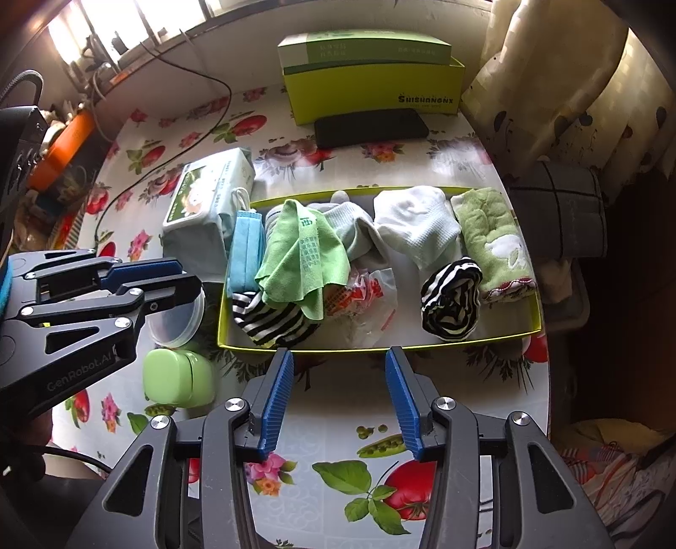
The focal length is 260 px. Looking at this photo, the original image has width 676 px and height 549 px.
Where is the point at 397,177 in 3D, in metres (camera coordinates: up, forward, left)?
(0.134, 0.291, -0.073)

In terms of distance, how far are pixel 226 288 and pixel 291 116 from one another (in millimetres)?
335

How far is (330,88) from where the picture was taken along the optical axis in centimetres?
29.9

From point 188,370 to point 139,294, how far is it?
109mm

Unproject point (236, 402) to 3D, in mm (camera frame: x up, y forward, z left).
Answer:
(-40, 78, 35)

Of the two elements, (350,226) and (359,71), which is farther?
(359,71)

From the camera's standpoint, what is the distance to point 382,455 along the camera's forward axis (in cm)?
18.6

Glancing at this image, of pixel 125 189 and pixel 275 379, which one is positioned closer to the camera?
pixel 275 379

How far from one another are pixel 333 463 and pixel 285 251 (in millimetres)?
186

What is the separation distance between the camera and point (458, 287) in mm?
181

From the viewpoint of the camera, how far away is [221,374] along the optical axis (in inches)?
9.03

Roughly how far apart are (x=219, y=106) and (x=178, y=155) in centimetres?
17.1

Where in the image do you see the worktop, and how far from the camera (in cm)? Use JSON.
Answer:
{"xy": [338, 415], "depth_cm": 20.4}

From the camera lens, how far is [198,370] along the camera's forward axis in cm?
19.9

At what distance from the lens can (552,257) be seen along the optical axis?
0.439 metres

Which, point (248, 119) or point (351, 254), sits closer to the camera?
point (351, 254)

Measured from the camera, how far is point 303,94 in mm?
307

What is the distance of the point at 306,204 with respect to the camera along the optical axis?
10.19 inches
